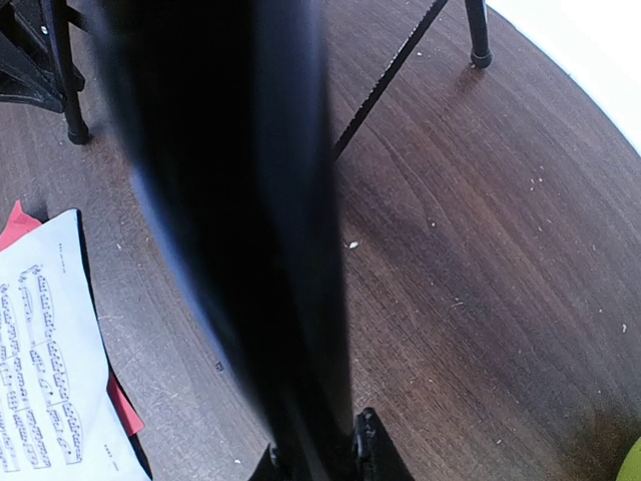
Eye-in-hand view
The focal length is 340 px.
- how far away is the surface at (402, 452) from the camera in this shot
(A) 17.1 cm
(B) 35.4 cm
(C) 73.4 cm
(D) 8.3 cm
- A
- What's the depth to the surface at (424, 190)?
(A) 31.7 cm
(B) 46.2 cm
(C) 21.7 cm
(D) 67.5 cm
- C
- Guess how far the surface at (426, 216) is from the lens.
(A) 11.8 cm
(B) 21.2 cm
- B
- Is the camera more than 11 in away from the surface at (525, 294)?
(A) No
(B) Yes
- A
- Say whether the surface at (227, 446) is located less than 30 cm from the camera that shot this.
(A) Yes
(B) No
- A
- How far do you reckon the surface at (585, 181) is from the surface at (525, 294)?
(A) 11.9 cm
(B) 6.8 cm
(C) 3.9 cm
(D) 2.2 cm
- A
